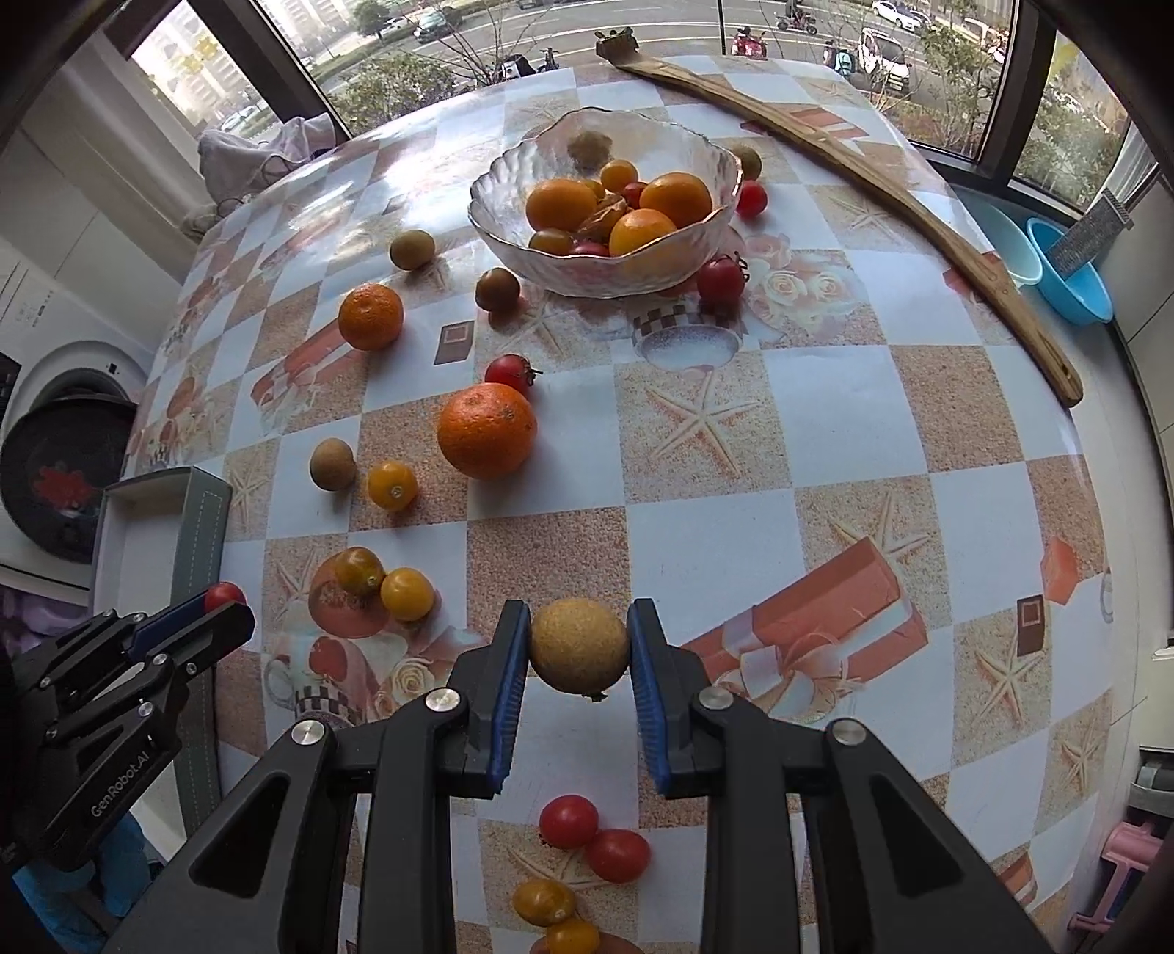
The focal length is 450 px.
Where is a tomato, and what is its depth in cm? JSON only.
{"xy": [569, 823], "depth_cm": 12.7}
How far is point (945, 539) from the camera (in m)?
0.137
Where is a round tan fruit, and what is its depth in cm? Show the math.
Location: (580, 647)
Edges: (567, 693), (590, 600)
Apparent span = sqrt((590 - 567)^2 + (693 - 600)^2) = 96 px
Physical span ≈ 2.3 cm
Depth = focal length * physical span / apparent span = 450 * 2.3 / 96 = 10.8 cm
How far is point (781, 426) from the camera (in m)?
0.166
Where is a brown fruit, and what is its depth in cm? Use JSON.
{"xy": [332, 461], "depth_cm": 18.8}
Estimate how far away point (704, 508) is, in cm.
16.5
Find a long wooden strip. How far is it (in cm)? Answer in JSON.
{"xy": [870, 183], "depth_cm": 17.6}
